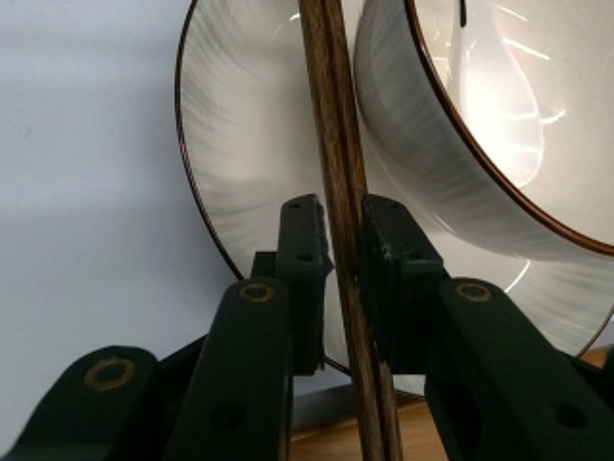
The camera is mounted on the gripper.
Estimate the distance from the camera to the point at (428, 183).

4.1 inches

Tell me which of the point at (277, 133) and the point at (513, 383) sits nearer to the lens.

The point at (513, 383)

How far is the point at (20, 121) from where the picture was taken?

4.9 inches

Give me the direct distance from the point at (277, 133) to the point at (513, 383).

4.3 inches

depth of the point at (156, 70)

5.5 inches

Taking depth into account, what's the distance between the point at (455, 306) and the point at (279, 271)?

1.3 inches

